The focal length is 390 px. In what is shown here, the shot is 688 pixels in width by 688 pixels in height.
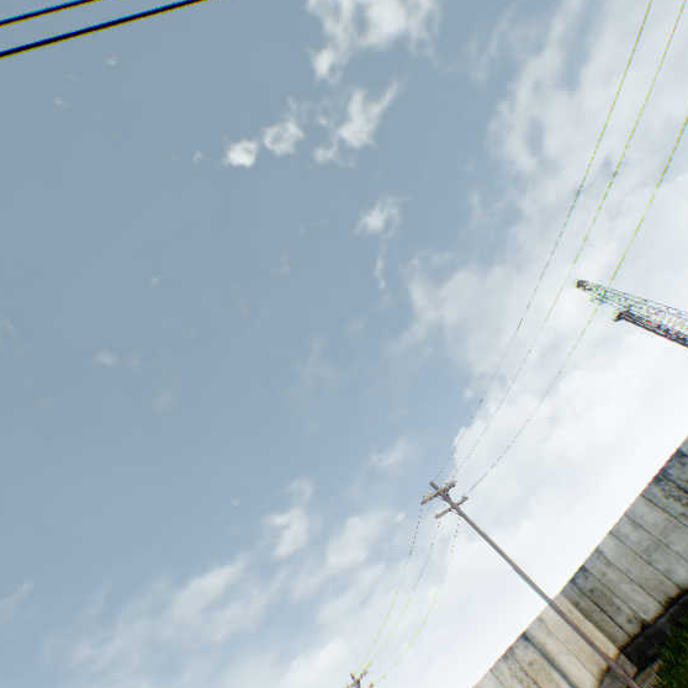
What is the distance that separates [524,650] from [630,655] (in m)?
4.77

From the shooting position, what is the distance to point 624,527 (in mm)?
16104

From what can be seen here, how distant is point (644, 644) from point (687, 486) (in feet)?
25.0

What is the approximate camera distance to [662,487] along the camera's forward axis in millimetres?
14807

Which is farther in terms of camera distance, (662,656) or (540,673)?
(540,673)

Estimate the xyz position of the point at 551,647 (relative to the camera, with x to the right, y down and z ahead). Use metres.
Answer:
(8.99, 13.10, 16.68)

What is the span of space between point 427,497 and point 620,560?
329 inches

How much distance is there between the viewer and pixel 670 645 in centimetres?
1386

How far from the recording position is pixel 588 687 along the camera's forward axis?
15631 millimetres

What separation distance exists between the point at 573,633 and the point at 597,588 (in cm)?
224

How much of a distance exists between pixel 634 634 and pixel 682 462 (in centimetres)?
833

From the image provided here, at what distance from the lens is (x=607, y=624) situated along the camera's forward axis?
56.8 feet

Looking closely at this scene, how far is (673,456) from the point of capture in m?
14.4

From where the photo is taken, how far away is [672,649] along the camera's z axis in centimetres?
1376

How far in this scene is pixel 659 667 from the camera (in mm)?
13501

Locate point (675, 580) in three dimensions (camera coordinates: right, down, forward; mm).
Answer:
(12854, 9159, 14951)

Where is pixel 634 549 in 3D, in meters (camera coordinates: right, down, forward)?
(11.99, 8.47, 15.93)

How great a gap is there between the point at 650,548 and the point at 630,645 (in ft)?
16.2

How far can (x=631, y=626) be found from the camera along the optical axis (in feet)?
54.1
